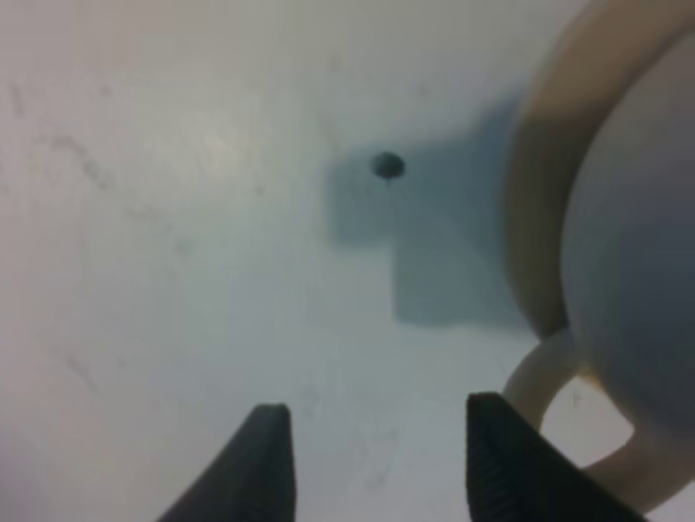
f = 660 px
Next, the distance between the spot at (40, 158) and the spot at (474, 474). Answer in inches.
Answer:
Estimated: 4.9 inches.
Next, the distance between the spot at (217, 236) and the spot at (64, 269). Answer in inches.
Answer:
Estimated: 1.7 inches.
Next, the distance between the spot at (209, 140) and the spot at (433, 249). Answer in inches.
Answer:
Estimated: 2.3 inches.
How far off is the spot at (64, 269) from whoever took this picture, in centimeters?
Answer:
17.3 centimeters.
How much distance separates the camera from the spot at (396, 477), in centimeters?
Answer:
I'd estimate 18.5 centimeters.
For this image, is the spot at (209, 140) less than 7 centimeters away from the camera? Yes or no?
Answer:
No.
